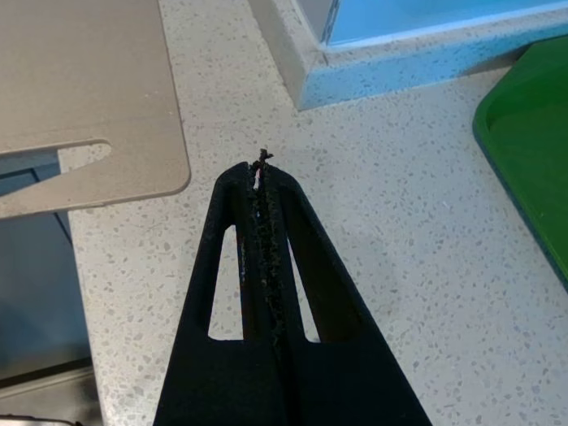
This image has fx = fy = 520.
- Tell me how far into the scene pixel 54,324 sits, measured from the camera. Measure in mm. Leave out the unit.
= 734
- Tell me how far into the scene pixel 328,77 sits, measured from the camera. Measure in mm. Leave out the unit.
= 442
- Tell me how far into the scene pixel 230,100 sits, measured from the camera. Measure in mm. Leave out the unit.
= 460
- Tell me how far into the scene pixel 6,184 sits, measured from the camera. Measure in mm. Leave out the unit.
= 406
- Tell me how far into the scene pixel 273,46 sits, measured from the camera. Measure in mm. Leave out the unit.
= 478
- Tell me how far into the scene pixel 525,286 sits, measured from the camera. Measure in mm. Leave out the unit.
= 446
